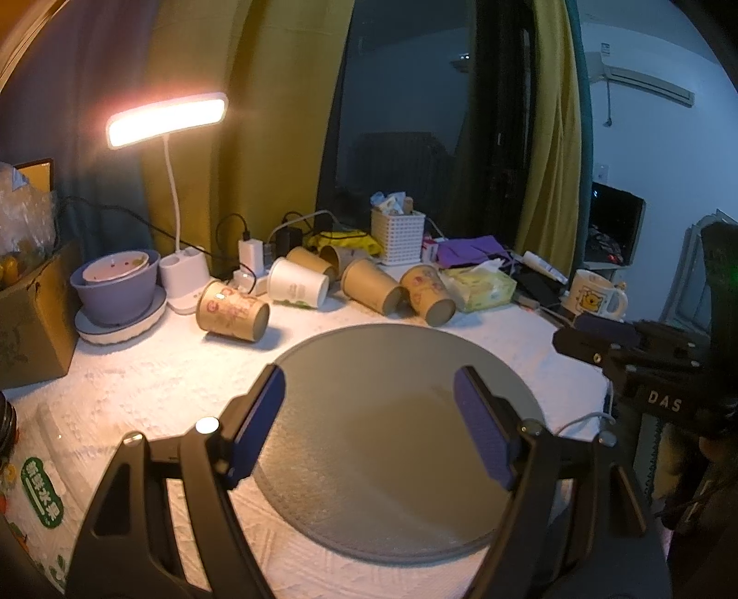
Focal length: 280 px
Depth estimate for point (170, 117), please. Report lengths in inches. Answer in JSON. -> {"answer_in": 8.4}
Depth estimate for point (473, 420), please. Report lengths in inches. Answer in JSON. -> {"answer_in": 3.7}
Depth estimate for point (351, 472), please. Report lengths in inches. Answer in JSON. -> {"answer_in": 7.7}
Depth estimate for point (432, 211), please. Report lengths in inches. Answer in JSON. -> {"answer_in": 39.8}
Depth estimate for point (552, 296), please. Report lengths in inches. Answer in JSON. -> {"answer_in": 19.7}
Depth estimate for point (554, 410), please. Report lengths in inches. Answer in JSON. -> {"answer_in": 10.3}
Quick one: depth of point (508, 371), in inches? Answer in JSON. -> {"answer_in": 12.8}
